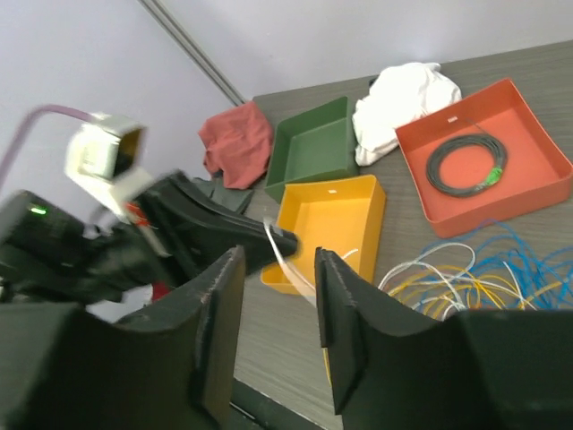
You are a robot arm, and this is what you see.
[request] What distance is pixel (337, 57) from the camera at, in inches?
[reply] approximately 31.5 inches
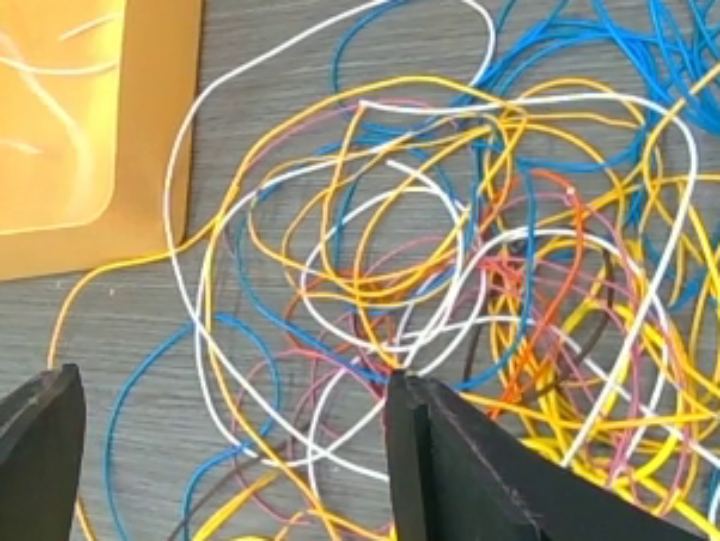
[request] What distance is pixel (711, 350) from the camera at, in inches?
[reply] approximately 12.8 inches
